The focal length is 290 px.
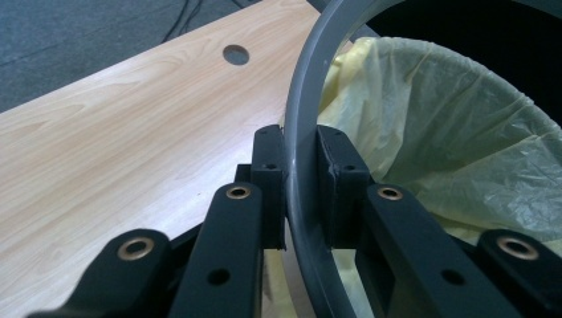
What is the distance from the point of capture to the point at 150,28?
1261 millimetres

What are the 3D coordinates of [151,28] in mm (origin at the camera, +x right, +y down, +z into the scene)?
(-566, -576, 1262)

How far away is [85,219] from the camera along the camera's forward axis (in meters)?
0.350

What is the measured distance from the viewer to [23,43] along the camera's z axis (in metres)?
1.064

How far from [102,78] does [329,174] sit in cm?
46.4

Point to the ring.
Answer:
(305,133)

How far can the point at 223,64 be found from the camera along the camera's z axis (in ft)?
1.661

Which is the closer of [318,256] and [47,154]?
[318,256]

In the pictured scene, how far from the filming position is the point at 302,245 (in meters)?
0.089

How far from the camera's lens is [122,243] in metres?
0.061

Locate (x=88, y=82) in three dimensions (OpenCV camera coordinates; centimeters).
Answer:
(-28.4, -11.2, 42.2)

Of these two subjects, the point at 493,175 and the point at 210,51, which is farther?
the point at 210,51

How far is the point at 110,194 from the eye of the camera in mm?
369

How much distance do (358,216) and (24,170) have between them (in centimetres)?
43.3

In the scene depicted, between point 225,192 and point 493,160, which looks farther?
point 493,160

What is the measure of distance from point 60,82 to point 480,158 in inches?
50.82

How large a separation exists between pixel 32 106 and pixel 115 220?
0.654 ft

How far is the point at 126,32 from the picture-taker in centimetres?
121.4
